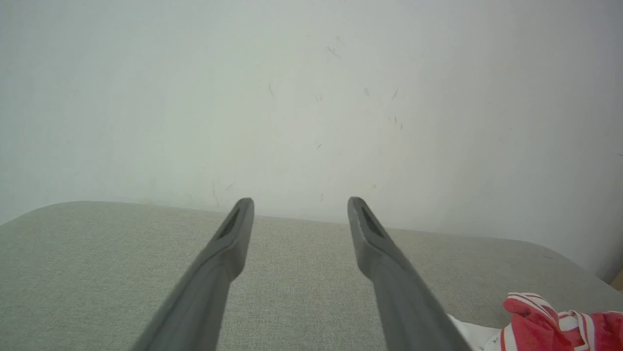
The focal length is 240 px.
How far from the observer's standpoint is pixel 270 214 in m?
0.611

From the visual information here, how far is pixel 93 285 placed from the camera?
252 millimetres

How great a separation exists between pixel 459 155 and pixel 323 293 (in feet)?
1.609

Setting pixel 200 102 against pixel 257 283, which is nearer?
pixel 257 283

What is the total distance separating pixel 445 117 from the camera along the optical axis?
54.6cm

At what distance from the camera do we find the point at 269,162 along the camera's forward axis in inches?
22.10

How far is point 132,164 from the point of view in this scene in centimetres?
54.1

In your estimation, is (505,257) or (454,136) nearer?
(505,257)

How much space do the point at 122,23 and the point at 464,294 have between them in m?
0.730

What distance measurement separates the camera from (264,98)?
50.8cm

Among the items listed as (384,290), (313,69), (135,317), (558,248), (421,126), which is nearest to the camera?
(384,290)

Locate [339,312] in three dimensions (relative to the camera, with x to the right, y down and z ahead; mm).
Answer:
(30, 149, 266)

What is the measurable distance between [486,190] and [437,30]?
0.415m

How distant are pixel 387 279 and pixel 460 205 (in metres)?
0.681

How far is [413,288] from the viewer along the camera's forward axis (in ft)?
0.206

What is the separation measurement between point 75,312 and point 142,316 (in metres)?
0.064

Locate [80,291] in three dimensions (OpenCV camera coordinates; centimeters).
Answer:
(-24.3, 12.1, 24.3)

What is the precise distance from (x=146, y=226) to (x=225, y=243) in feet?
1.228

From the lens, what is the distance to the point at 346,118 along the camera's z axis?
53.4cm

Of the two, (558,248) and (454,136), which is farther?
(558,248)

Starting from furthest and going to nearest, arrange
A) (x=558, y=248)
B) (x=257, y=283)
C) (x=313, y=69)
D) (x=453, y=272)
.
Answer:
(x=558, y=248), (x=313, y=69), (x=453, y=272), (x=257, y=283)

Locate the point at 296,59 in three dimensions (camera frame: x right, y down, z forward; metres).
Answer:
(-0.032, -0.232, 0.483)

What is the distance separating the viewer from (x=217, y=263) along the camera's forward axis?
0.239 ft
